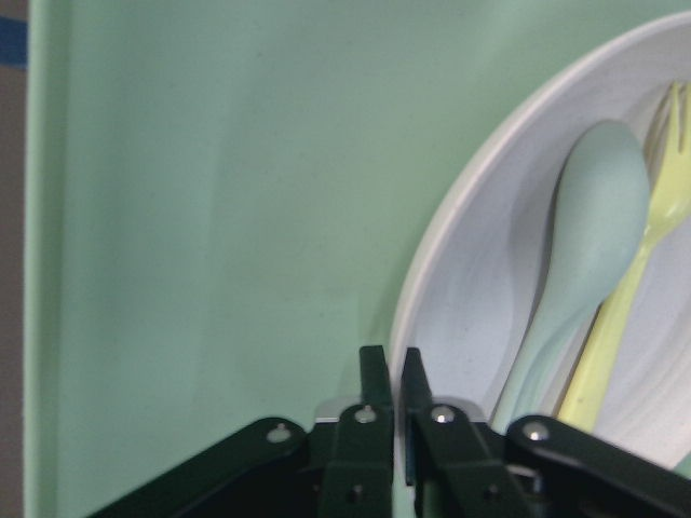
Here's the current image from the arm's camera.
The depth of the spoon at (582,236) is 170 millimetres.
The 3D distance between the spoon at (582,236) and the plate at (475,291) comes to 41 millimetres.
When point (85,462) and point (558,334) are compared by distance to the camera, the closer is point (85,462).
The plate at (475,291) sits 170 millimetres from the camera.
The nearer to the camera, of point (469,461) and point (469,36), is point (469,461).
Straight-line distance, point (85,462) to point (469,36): 167 millimetres.
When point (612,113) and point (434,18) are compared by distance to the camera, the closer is point (434,18).
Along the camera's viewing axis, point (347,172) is 150 millimetres out.
